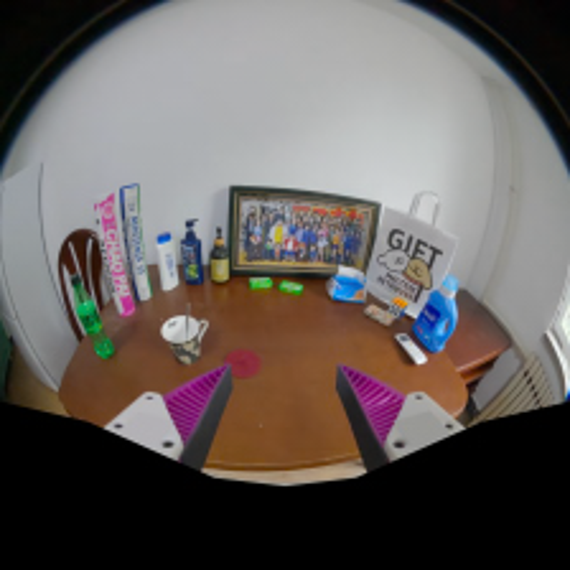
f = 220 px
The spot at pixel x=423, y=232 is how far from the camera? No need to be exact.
Maybe 0.64 meters.

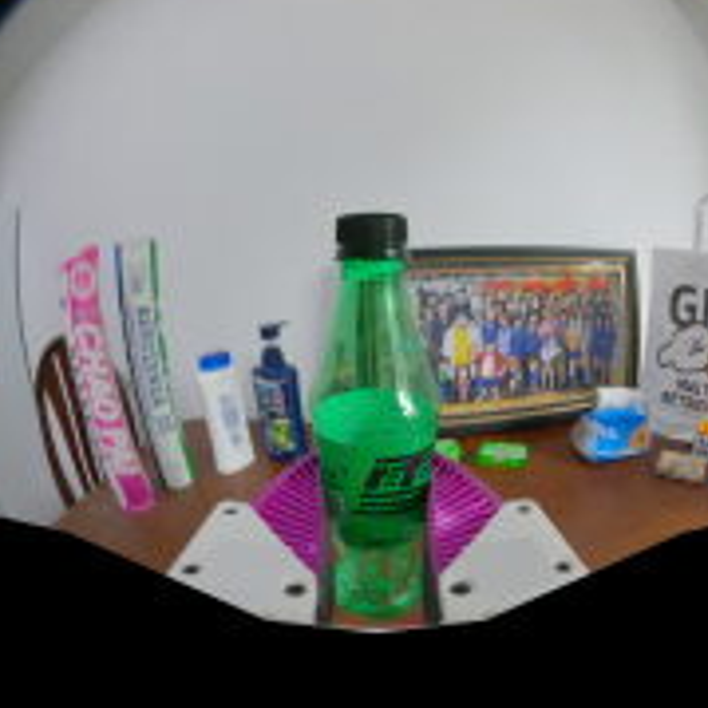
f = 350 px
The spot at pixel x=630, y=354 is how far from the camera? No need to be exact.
Maybe 0.57 meters.

